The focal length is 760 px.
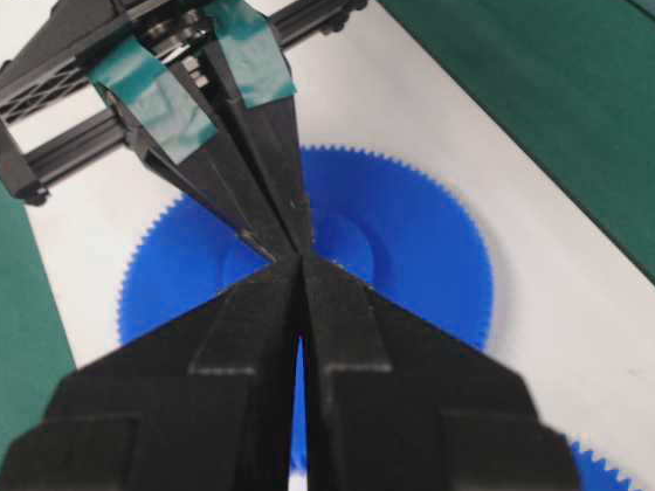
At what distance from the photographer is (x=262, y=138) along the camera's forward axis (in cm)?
23.0

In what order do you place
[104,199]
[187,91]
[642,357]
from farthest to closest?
[104,199], [642,357], [187,91]

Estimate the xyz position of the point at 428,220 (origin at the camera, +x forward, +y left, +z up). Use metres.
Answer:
(0.331, -0.044, 0.011)

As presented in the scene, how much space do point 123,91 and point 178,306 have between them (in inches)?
5.21

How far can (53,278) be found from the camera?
360mm

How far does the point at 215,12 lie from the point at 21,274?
20.0 centimetres

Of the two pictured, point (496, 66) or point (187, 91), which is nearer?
point (187, 91)

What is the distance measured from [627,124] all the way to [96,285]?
25.6cm

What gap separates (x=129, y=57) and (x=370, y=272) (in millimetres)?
146

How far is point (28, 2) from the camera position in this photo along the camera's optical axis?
50.4 centimetres

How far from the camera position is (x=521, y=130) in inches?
14.31

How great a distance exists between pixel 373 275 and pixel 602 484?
119mm

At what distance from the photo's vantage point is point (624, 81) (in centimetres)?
36.7

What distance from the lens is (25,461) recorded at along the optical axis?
0.066 metres

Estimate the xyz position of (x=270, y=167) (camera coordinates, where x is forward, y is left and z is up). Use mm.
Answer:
(230, 17, 24)

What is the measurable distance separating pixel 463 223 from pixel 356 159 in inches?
2.46

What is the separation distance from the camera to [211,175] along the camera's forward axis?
223 millimetres

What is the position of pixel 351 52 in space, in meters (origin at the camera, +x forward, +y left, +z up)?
(0.410, -0.013, 0.104)

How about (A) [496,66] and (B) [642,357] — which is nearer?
(B) [642,357]

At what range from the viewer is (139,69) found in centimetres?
21.5

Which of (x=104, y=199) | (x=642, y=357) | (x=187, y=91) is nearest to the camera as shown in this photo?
(x=187, y=91)

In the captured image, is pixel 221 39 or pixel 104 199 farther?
pixel 104 199

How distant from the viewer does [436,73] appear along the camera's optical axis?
1.275ft
